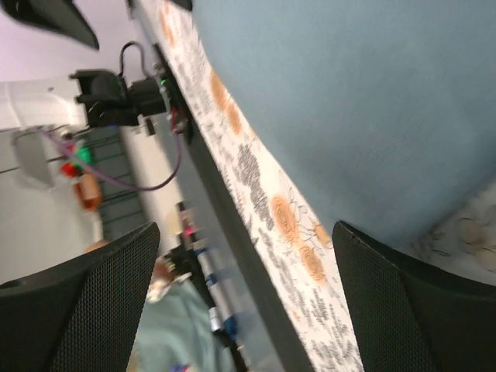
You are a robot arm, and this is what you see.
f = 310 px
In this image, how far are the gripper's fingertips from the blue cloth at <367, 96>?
My estimate: 0.080 metres.
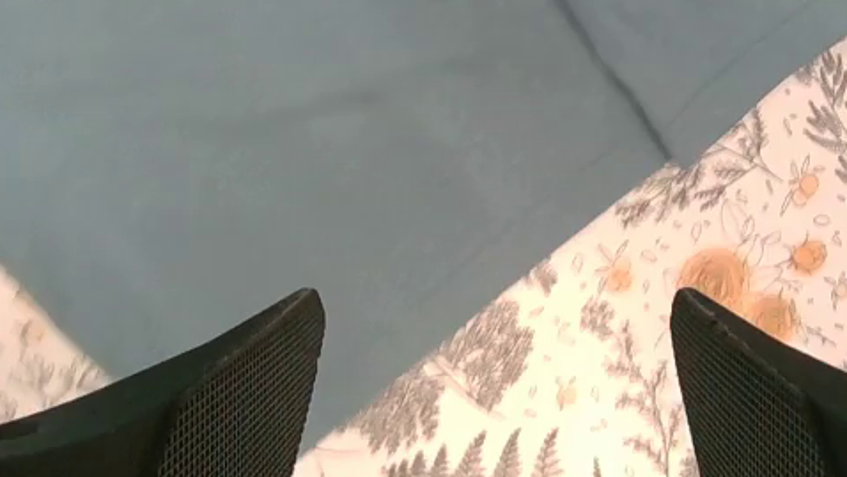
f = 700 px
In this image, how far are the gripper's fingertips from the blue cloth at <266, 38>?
My estimate: 0.196 metres.
